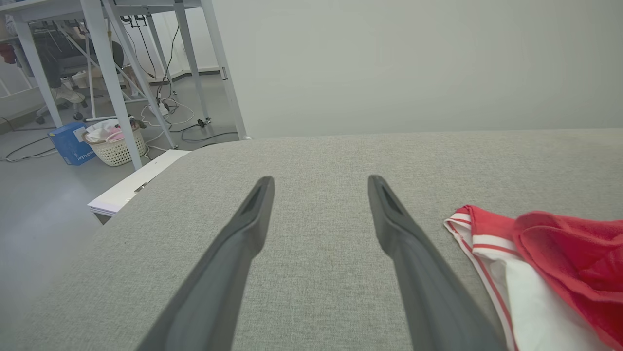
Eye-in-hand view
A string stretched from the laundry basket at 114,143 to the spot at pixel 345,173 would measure 133.1 centimetres.
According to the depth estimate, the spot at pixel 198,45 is 254.7 centimetres from the camera.
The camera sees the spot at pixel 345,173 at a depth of 33.4 centimetres.
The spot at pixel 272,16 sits 56.0 centimetres from the camera.
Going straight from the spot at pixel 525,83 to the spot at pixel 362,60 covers 39.2 centimetres.
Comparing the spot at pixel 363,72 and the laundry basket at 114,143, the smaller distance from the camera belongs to the spot at pixel 363,72.
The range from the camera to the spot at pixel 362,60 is 58.3 centimetres.
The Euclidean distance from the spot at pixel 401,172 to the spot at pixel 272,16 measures 48.6 centimetres.
